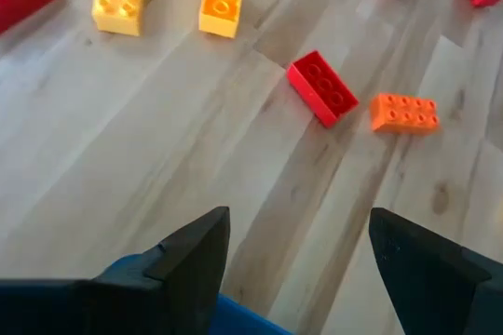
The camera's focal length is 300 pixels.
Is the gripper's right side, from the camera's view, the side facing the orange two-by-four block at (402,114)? Yes.
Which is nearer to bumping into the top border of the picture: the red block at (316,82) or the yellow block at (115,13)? The yellow block.
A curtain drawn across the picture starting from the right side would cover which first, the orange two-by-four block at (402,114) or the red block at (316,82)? The orange two-by-four block.
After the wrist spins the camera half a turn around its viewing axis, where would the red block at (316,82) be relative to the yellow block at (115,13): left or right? Left.
